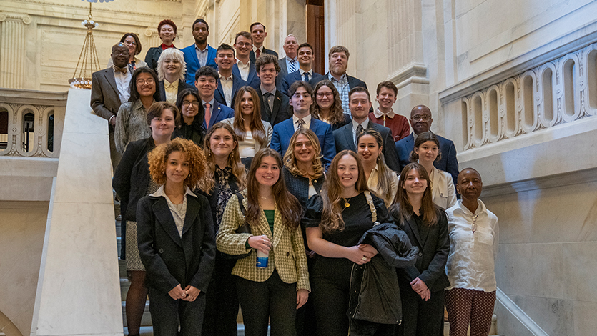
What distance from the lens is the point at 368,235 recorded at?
356cm

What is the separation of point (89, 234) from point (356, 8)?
6351 mm

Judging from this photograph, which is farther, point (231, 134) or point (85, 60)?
point (85, 60)

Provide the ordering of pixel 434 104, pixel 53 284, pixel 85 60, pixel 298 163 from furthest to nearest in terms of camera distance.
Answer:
pixel 85 60 > pixel 434 104 > pixel 298 163 > pixel 53 284

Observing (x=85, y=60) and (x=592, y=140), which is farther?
(x=85, y=60)

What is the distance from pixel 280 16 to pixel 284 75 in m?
6.27

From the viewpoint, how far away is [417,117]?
521cm

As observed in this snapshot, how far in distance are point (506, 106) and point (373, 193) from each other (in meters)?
2.40

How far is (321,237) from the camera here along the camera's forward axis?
3.70m

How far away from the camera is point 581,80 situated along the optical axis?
4.78 m

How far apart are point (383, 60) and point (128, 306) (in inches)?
222

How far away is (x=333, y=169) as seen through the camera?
3.78m

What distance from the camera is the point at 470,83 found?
6.16m

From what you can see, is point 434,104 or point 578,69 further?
point 434,104

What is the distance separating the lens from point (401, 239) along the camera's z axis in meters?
3.55

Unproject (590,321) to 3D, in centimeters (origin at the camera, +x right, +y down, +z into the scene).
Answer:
(218, 115, 436)

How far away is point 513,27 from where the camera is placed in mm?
5875

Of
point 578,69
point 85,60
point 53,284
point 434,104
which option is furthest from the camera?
point 85,60

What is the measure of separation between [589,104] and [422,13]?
10.0ft

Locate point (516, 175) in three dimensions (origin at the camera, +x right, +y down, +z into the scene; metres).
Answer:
(1.92, 0.07, 5.13)

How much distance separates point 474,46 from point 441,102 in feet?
2.37

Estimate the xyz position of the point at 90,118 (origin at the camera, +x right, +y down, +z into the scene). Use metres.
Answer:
(-1.94, -0.46, 5.45)

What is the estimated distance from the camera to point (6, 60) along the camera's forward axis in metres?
15.7
